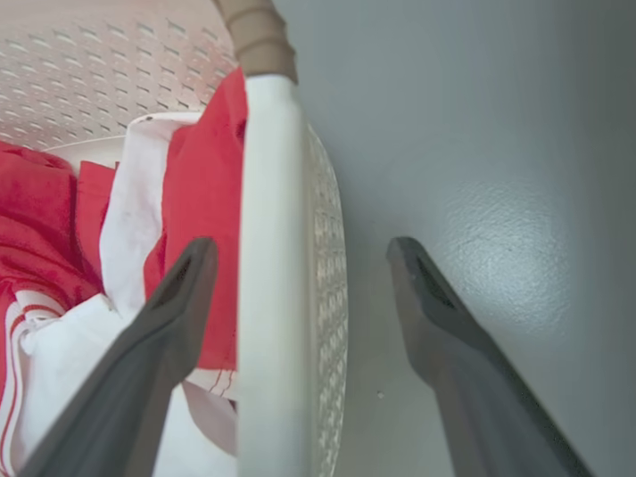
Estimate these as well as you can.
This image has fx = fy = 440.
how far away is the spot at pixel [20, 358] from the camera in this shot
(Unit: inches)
7.0 inches
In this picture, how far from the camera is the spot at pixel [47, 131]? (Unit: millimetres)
220 millimetres
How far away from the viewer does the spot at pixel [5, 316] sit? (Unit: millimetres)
181 millimetres
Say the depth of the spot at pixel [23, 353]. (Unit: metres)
0.178 metres
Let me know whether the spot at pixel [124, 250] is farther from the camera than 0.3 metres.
no
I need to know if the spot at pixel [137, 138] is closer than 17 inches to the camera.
yes
